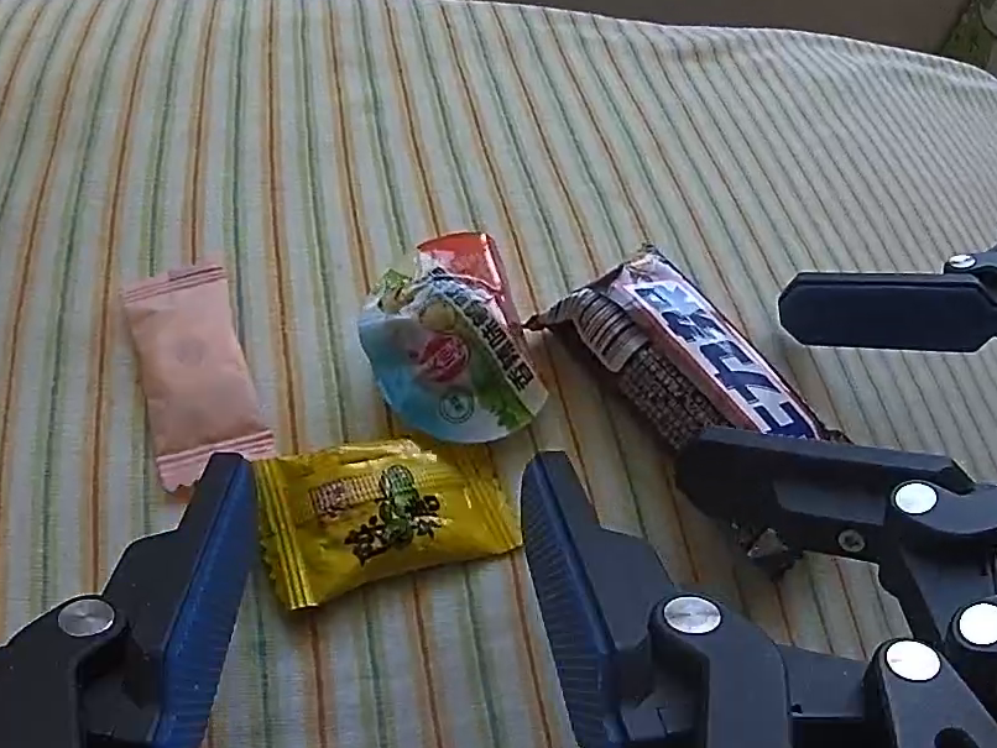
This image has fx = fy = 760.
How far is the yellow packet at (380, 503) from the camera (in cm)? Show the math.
Physical span: about 2.4 cm
Endpoints: (363, 442), (400, 573)
Span in the image = sqrt((400 - 363)^2 + (573 - 442)^2) = 136 px
Distance = focal length * physical span / span in the image = 760 * 2.4 / 136 = 13.4 cm
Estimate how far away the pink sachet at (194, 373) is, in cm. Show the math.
Physical span: about 2.0 cm
Endpoints: (143, 389), (244, 359)
Span in the image = sqrt((244 - 143)^2 + (389 - 359)^2) = 105 px
Distance = focal length * physical span / span in the image = 760 * 2.0 / 105 = 14.5 cm
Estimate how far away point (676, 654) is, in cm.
7.1
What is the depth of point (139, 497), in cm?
12.7
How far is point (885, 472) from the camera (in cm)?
10.4
